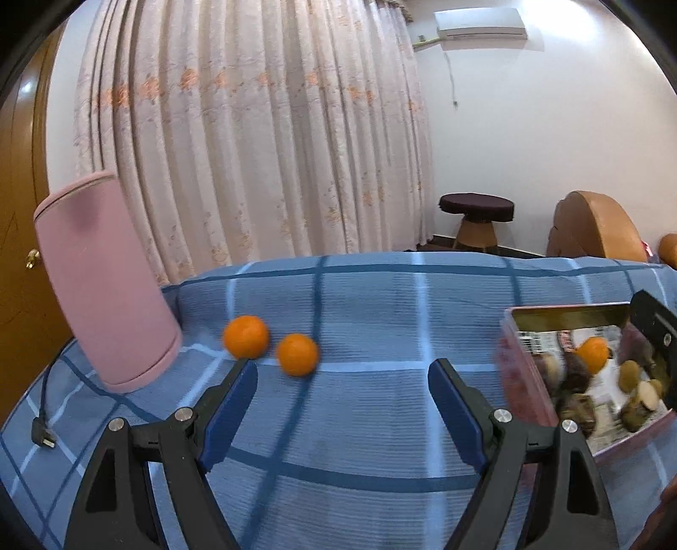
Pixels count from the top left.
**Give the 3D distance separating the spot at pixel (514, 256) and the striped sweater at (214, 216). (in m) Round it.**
I don't see any striped sweater in this image.

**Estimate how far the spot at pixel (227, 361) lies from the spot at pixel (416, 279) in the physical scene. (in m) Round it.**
About 0.21 m

